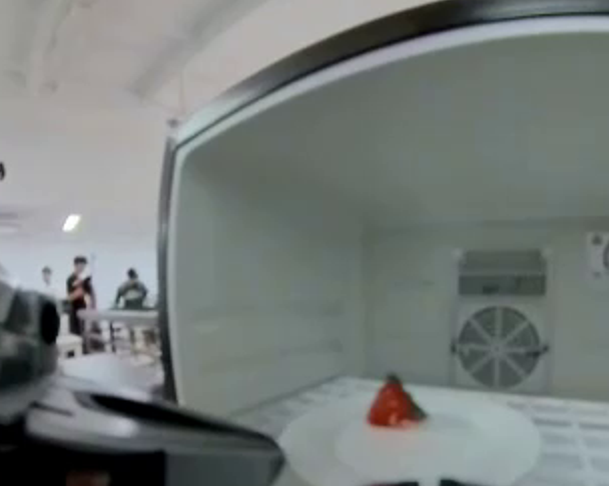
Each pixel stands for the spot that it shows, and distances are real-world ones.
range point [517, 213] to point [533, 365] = 6 inches
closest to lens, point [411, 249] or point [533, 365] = Point [533, 365]
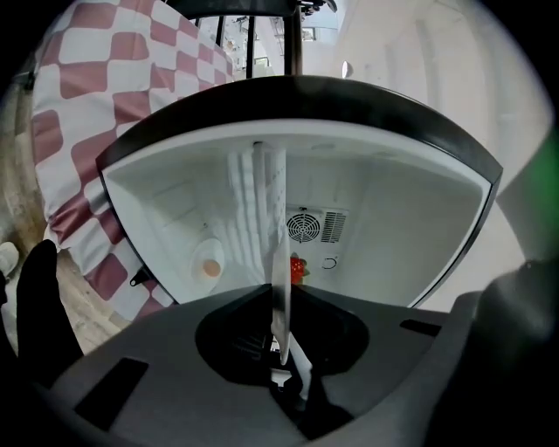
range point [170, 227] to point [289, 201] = 10 inches
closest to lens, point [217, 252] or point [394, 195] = Point [394, 195]
